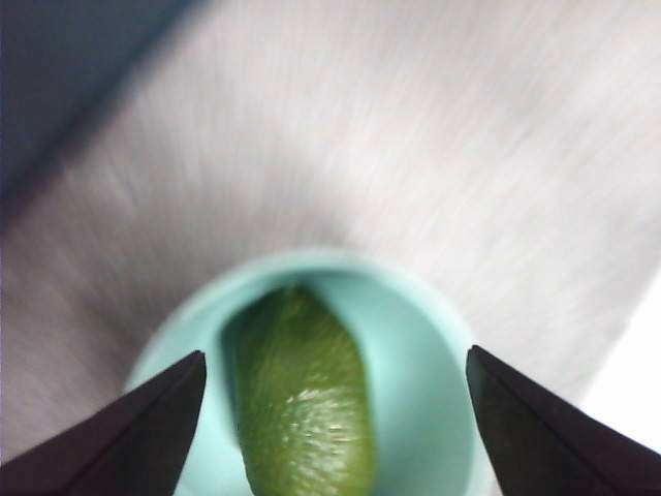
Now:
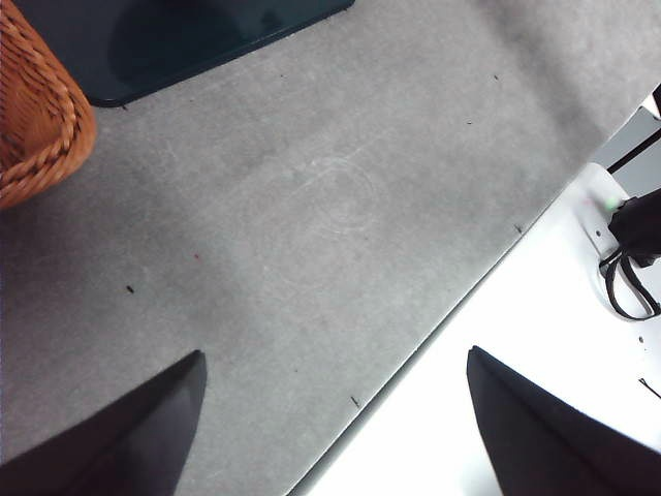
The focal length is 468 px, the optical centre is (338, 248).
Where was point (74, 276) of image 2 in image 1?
out of view
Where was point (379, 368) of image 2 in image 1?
out of view
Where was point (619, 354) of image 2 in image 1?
out of view
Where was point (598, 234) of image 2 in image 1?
out of view
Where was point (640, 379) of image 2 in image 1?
out of view
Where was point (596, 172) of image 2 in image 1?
out of view
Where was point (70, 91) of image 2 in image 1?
out of view
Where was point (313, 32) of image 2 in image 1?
[180, 70]
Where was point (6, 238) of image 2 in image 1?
out of view
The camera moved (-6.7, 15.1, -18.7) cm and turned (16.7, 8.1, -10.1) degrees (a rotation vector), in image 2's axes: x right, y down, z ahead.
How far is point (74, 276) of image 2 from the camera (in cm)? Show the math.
Same point in image 1: out of view, so can't triangulate
Depth ~ 26.9 cm
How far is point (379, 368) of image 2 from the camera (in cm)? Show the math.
Same point in image 1: out of view, so can't triangulate
Depth ~ 32.8 cm
